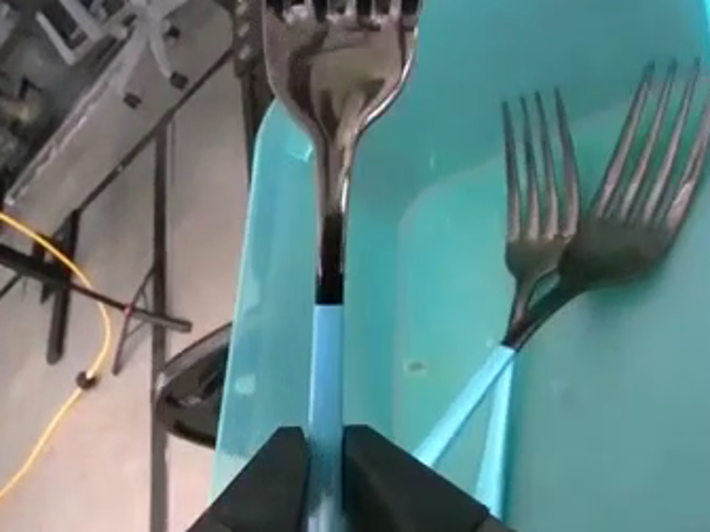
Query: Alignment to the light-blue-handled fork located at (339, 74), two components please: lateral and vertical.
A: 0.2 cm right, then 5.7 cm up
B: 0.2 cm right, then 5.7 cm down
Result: A
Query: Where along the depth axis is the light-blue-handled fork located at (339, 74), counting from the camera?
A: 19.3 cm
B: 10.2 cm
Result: B
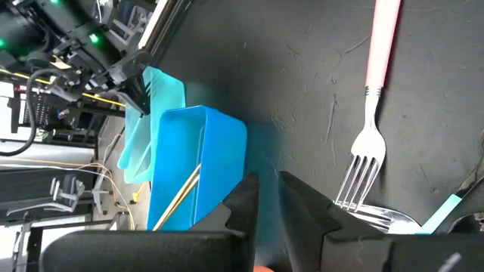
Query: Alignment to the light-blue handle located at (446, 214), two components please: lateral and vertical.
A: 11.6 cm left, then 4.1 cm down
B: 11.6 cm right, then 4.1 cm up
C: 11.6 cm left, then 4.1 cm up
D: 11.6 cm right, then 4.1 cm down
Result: D
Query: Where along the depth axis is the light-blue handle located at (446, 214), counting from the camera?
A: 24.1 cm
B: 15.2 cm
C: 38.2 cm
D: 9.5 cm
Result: B
